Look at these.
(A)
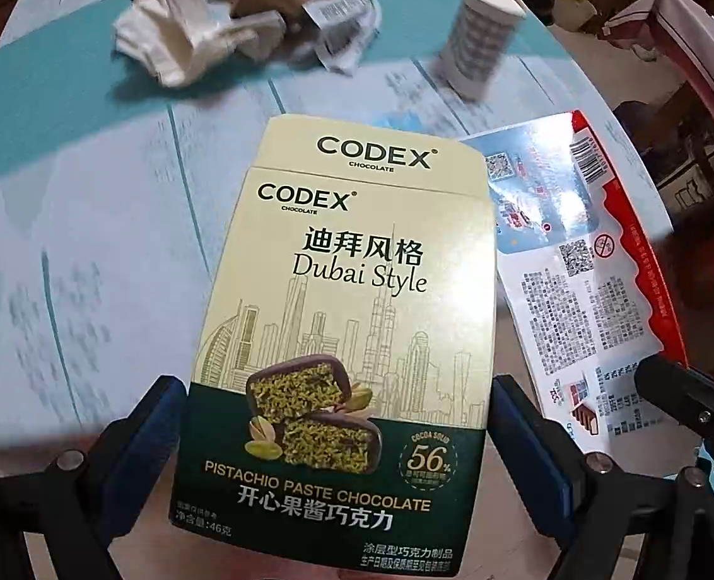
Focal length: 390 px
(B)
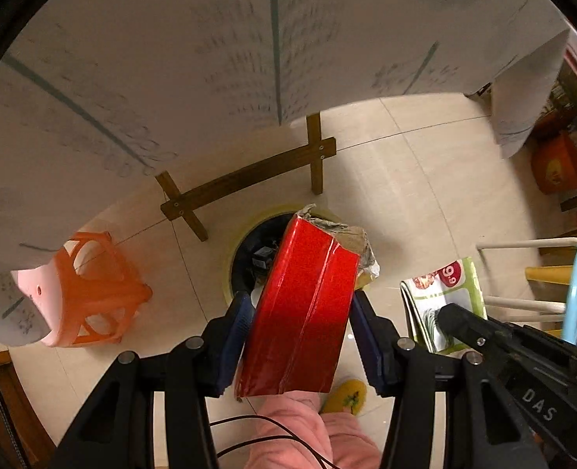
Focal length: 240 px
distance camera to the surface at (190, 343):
7.4 cm
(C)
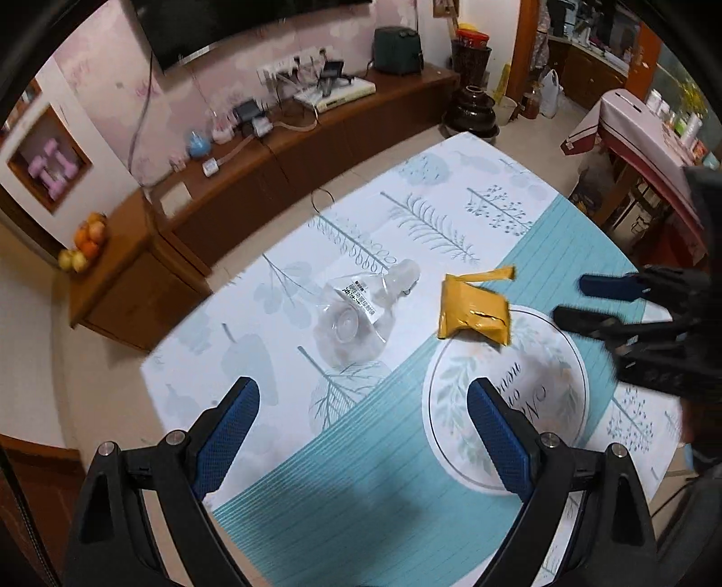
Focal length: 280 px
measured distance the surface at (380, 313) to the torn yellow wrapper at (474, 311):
9.8 cm
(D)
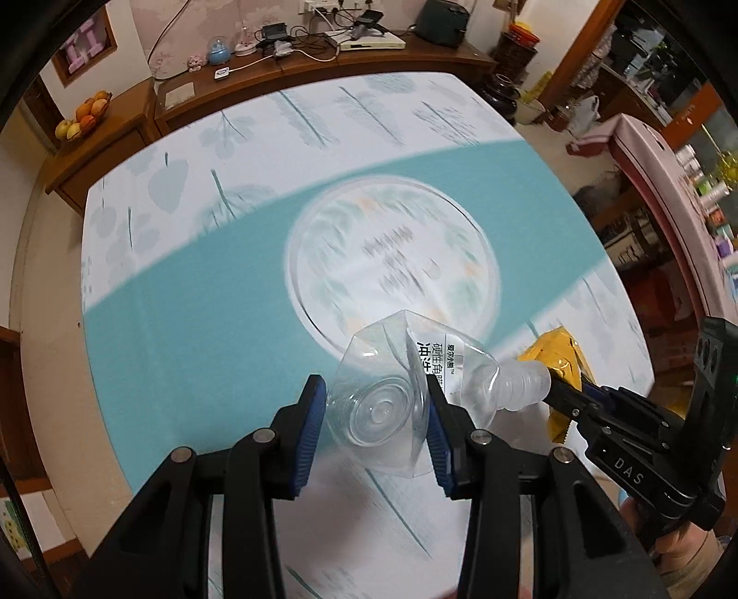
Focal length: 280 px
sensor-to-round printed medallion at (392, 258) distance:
25.4 cm
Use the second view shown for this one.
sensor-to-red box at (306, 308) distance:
9.5 cm
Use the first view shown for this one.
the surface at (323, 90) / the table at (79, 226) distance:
20.0 cm
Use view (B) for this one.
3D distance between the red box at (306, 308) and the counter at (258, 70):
10.4 cm
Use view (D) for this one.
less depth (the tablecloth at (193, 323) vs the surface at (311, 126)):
the tablecloth at (193, 323)
